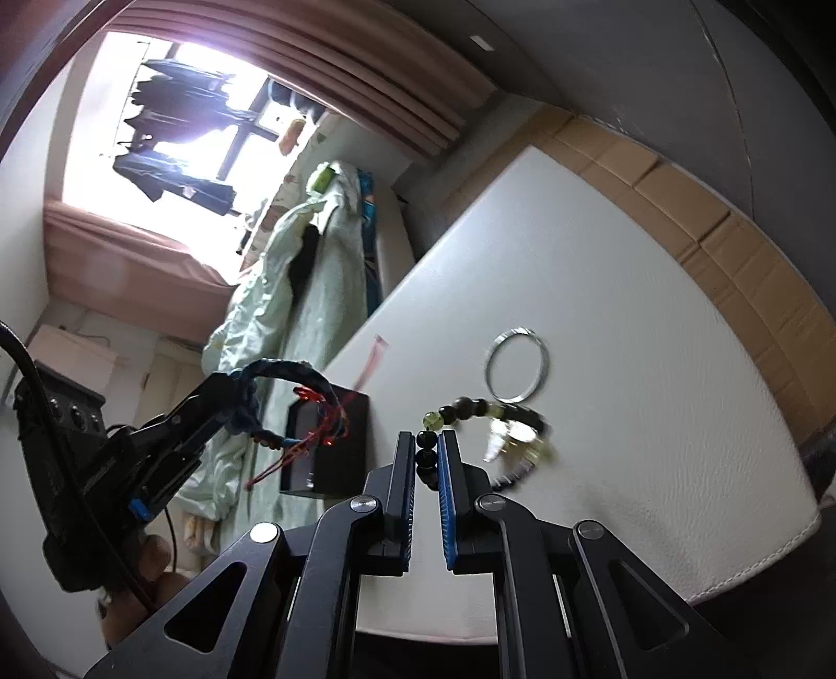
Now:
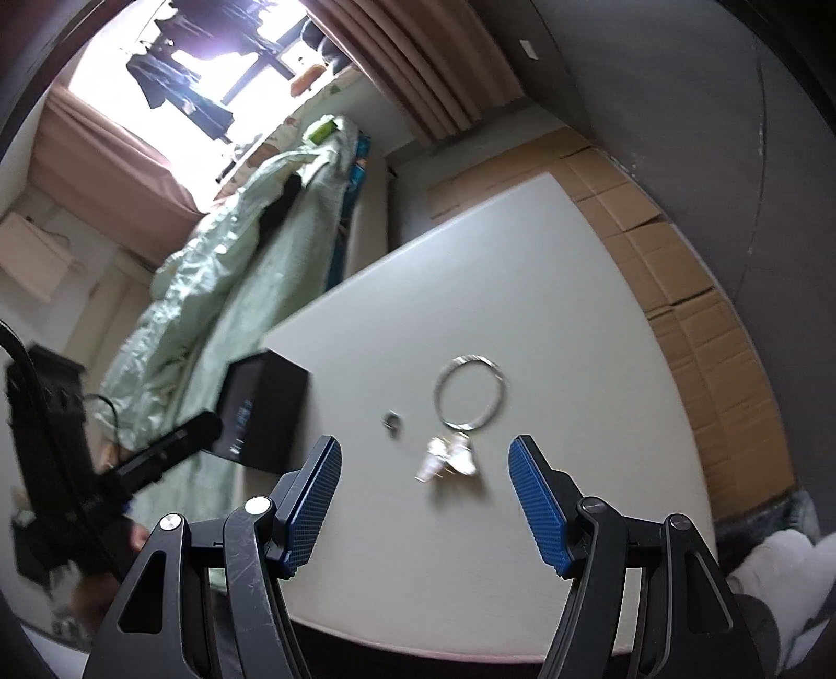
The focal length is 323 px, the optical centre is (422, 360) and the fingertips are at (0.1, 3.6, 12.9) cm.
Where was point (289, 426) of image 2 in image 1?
[359, 454]
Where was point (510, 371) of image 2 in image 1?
[546, 334]
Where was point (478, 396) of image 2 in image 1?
[525, 366]
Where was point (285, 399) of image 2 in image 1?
[349, 427]
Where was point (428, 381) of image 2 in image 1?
[477, 367]
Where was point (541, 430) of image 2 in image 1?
[589, 383]
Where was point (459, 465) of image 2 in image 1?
[521, 435]
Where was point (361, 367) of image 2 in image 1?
[412, 376]
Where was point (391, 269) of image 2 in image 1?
[418, 279]
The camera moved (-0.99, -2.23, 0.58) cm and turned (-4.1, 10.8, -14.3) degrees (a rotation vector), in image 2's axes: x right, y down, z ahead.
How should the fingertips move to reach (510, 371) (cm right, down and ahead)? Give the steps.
In image 1: (546, 334)
Lens distortion: small
Without the rotation = (546, 334) rotated by (4.1, -10.8, 14.3) degrees = (486, 335)
Shift in y = 335 − 371 = -36 px
Pixels from centre = 335 − 360 = -25 px
Depth = (focal length × move down − pixels from centre × move ahead) / shift = (323 × (-2.23) − (-25) × 0.58) / (-36) = (-720.29 − (-14.5)) / (-36) = -705.79 / (-36) = 19.6 cm
Right of the camera ≈ 5.5 cm
Down from the camera ≈ 0.7 cm
Offset = (right, down, depth) − fingertips = (5.5, 0.7, 19.6) − (0.1, 3.6, 12.9) = (5.4, -2.9, 6.7) cm
Would the fingertips close on that exact spot? no
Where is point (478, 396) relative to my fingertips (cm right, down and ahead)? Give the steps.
In image 1: (525, 366)
Lens distortion: small
Without the rotation = (525, 366) rotated by (4.1, -10.8, 14.3) degrees = (460, 360)
Shift in y = 360 − 396 = -36 px
Pixels from centre = 360 − 360 = 0 px
Depth = (focal length × move down − pixels from centre × move ahead) / shift = (323 × (-2.23) − 0 × 0.58) / (-36) = (-720.29 − 0) / (-36) = -720.29 / (-36) = 20.0 cm
Right of the camera = (x − centre x) × depth / focal length = (478 − 422) × 20.0 / 323 = 3.5 cm
Down from the camera = (y − centre y) × depth / focal length = (396 − 360) × 20.0 / 323 = 2.2 cm
Offset = (right, down, depth) − fingertips = (3.5, 2.2, 20.0) − (0.1, 3.6, 12.9) = (3.4, -1.4, 7.1) cm
Would the fingertips close on that exact spot? no
